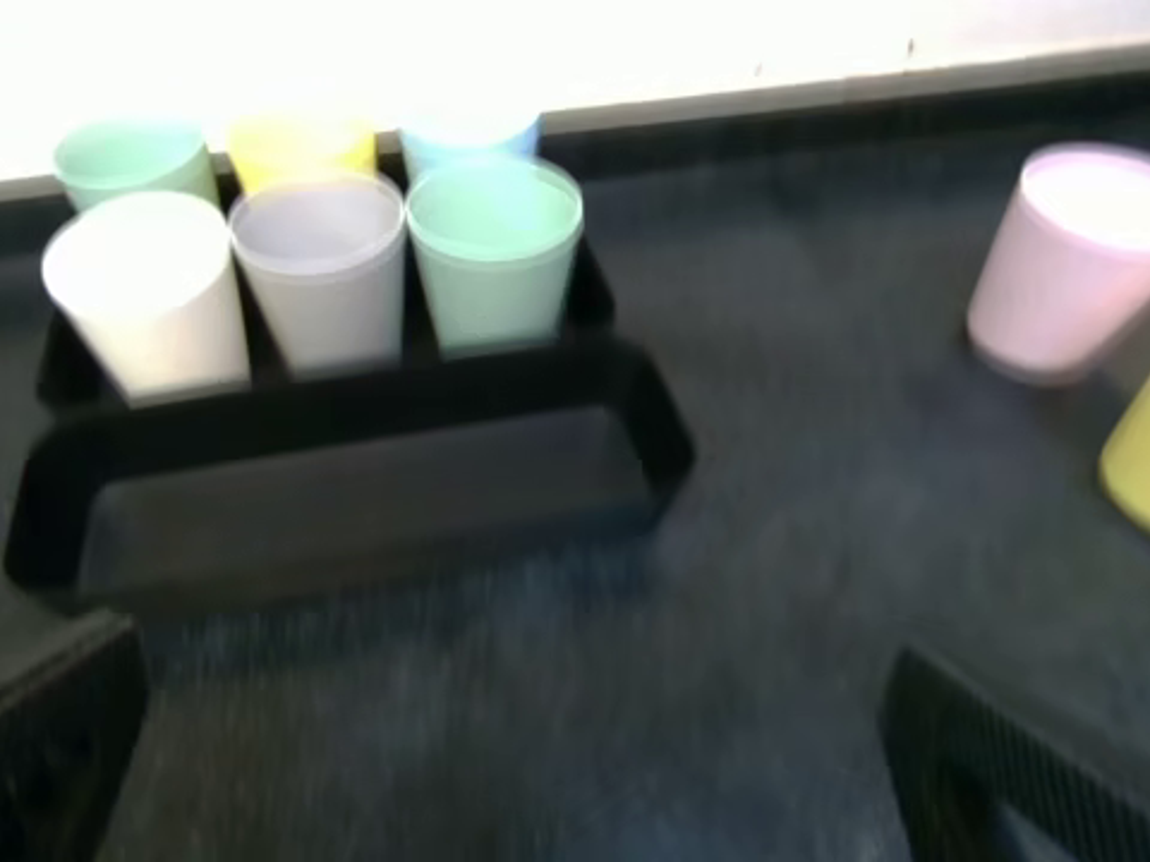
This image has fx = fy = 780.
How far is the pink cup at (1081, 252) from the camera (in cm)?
34.8
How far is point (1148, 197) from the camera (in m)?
0.345
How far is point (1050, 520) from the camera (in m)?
0.329
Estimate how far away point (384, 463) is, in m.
0.352
